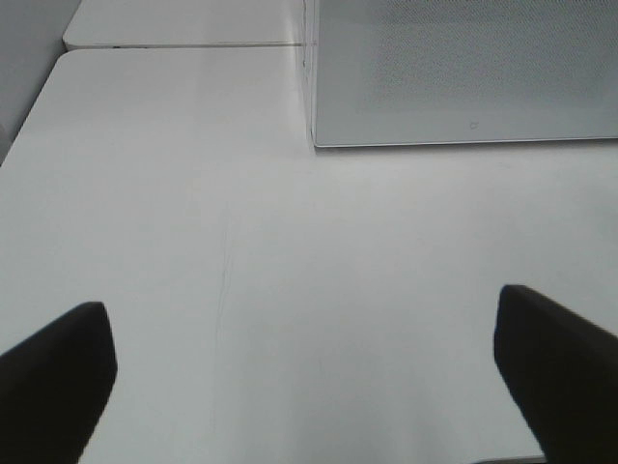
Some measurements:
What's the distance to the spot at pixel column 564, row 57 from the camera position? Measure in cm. 46.8 centimeters
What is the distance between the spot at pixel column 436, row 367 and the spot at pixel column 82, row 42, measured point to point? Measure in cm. 65.6 centimeters
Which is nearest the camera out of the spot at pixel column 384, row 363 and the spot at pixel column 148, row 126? The spot at pixel column 384, row 363
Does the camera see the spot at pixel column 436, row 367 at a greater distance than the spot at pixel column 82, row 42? No
